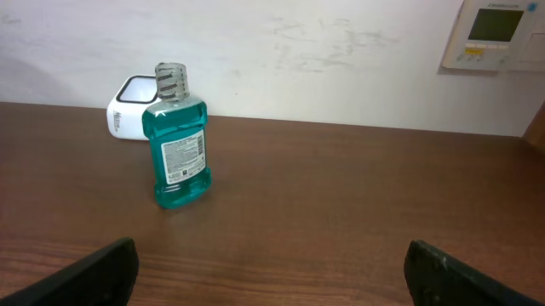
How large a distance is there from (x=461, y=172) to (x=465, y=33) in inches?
11.13

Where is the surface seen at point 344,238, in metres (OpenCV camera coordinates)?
(0.089, 0.103, 0.328)

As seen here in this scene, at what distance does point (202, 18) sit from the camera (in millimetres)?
542

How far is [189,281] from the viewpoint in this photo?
267 millimetres

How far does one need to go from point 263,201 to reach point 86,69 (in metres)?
0.513

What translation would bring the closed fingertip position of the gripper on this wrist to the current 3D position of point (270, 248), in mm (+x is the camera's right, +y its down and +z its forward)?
(1, 73, 213)

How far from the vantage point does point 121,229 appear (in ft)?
1.053

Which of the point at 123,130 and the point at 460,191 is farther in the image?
the point at 123,130

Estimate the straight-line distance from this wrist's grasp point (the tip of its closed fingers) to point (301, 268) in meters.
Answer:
0.214

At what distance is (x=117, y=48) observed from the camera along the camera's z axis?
575 millimetres

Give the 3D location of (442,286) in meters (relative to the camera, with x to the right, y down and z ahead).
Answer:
(0.047, 0.037, 0.075)

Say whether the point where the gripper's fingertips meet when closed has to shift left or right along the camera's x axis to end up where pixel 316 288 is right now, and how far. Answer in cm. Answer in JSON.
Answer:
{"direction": "right", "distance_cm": 4.5}

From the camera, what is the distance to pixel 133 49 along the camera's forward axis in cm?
57.5

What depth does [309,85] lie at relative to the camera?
0.603m

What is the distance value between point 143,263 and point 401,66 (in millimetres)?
584

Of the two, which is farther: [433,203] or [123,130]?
[123,130]

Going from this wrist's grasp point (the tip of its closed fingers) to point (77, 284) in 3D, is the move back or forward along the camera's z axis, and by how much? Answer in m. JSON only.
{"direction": "back", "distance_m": 0.028}

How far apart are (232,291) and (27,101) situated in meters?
0.699

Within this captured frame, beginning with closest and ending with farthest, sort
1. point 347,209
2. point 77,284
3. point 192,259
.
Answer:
point 77,284
point 192,259
point 347,209

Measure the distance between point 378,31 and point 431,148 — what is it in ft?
0.849

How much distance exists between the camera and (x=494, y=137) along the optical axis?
631 mm

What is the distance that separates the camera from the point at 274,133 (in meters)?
0.575

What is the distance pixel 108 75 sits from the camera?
603 millimetres

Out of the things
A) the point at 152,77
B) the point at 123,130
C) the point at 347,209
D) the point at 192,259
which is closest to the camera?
the point at 192,259

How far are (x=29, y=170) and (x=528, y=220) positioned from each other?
721mm

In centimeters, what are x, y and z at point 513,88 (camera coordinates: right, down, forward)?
(52.9, -13.8, 59.5)

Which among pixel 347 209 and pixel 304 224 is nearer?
pixel 304 224
